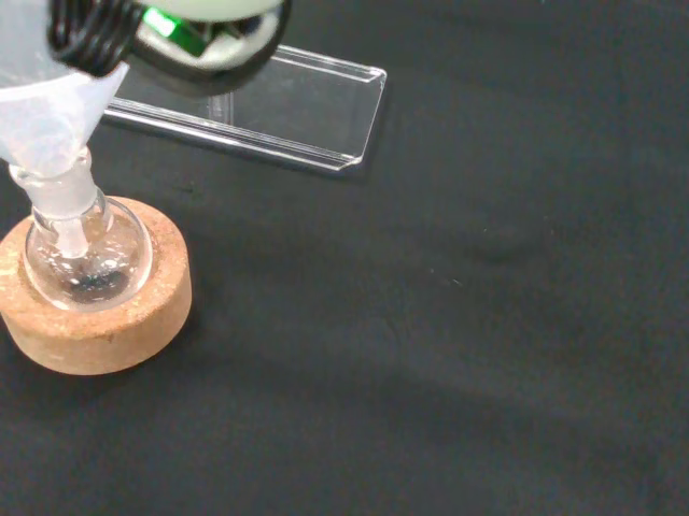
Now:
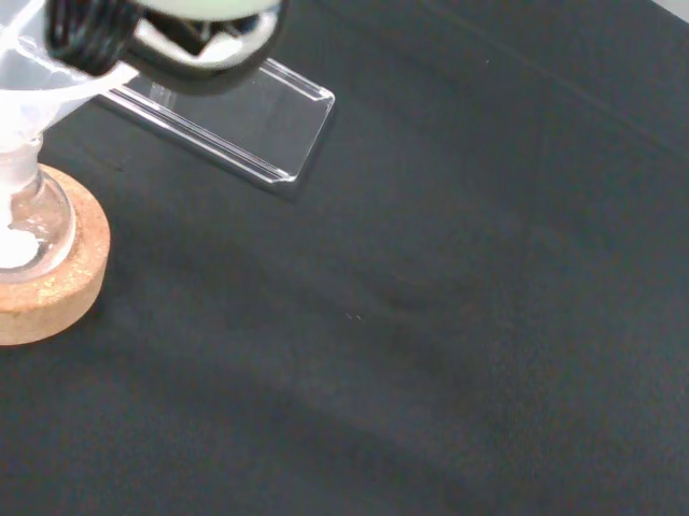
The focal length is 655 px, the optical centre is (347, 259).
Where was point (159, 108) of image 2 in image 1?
[217, 125]
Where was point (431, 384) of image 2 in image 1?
[550, 334]
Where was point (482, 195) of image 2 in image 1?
[567, 131]
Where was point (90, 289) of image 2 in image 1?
[178, 302]
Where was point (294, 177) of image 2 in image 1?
[359, 159]
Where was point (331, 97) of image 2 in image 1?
[382, 74]
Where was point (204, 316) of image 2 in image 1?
[295, 310]
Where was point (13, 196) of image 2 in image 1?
[82, 220]
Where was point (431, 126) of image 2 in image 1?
[494, 77]
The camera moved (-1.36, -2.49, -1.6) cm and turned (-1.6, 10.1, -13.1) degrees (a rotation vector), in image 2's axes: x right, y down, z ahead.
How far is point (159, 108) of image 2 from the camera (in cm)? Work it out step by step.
In image 1: (217, 125)
Lens distortion: small
Without the rotation = (217, 125) rotated by (1.6, -10.1, 13.1) degrees = (130, 58)
Parallax in y = 58 − 108 = -50 px
Pixels from centre = 58 − 259 = -201 px
Depth = (focal length × move down − pixels from centre × move ahead) / parallax = (655 × (-2.49) − (-201) × (-1.6)) / (-50) = (-1630.95 − 321.6) / (-50) = -1952.55 / (-50) = 39.1 cm
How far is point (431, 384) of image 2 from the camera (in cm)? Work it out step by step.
In image 1: (550, 334)
Lens distortion: small
Without the rotation = (550, 334) rotated by (1.6, -10.1, 13.1) degrees = (410, 343)
Parallax in y = 343 − 384 = -41 px
Pixels from centre = 343 − 259 = 84 px
Depth = (focal length × move down − pixels from centre × move ahead) / parallax = (655 × (-2.49) − 84 × (-1.6)) / (-41) = (-1630.95 − (-134.4)) / (-41) = -1496.55 / (-41) = 36.5 cm
